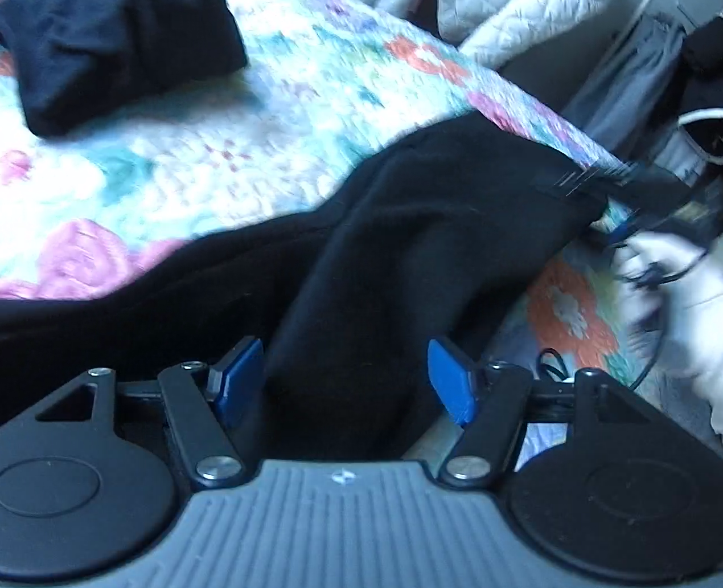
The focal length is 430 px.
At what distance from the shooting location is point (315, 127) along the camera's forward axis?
1.261 ft

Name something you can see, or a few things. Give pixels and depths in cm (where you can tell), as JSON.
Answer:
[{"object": "black garment", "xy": [426, 247]}, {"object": "floral quilt", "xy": [164, 167], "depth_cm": 27.5}]

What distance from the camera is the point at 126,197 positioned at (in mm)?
247

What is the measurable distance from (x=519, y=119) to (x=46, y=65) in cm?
70.6

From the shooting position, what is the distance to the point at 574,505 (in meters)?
0.054

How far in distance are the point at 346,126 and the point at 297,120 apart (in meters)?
0.056

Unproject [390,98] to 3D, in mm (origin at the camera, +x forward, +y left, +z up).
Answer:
(498, -38, 244)

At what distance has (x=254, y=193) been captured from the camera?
0.300 metres

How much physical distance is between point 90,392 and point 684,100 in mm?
1442

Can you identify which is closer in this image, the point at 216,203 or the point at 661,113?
the point at 216,203

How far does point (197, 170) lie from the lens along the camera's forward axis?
28.7 centimetres

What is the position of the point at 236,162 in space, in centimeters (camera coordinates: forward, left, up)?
(31.0, 9.6, 10.0)

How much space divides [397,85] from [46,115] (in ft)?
1.449

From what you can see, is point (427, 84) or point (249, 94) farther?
point (427, 84)

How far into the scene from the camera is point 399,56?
0.617m

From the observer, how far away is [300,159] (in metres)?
0.346

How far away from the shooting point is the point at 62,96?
0.227m

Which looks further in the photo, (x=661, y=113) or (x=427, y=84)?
(x=661, y=113)
